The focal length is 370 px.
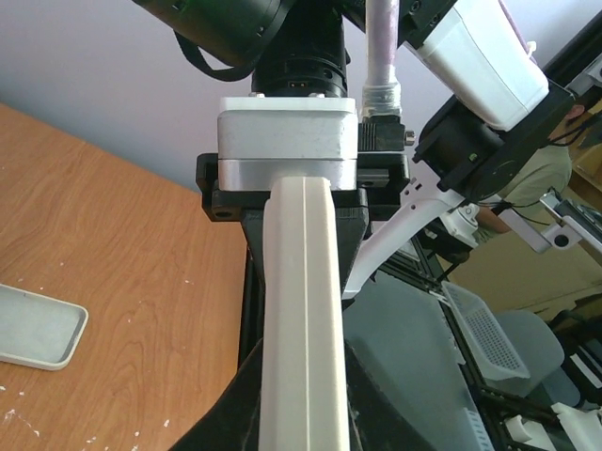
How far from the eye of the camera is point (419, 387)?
27.68 inches

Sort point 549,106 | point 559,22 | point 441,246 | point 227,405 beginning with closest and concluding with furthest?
point 227,405 → point 549,106 → point 559,22 → point 441,246

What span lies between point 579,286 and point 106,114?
3.46m

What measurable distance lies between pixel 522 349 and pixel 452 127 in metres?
1.20

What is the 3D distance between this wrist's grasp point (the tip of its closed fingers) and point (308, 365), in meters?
0.04

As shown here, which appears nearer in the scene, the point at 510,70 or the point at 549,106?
the point at 510,70

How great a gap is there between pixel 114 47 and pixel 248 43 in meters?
0.56

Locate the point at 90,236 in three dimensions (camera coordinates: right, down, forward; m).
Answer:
(-0.289, 0.014, 0.511)

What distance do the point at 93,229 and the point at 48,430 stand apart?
0.880 feet

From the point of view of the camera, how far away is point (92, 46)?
595mm

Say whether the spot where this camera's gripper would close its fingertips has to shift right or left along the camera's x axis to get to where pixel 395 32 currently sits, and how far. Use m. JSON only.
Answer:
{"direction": "right", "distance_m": 0.029}

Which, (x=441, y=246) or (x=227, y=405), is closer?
(x=227, y=405)

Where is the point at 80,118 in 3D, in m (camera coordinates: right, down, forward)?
(-0.393, -0.195, 0.659)

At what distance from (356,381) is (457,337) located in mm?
970

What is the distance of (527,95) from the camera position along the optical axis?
332 mm

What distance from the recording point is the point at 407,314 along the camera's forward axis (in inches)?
34.30

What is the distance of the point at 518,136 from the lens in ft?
1.18

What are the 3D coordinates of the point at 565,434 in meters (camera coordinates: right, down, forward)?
(0.641, 0.497, 0.872)

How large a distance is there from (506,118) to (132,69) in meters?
0.58

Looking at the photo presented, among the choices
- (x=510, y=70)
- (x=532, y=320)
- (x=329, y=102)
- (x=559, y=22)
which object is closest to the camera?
(x=329, y=102)

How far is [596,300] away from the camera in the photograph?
277.3 cm

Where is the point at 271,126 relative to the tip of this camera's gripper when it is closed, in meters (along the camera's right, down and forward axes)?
(-0.009, -0.064, 0.010)

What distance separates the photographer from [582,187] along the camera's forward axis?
3.55m

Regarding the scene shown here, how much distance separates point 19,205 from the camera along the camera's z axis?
0.48 m

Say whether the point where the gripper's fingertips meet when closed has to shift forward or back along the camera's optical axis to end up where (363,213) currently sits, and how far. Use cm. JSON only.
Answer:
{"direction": "forward", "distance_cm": 7.2}

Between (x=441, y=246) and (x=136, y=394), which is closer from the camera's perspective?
(x=136, y=394)

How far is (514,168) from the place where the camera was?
0.39 m
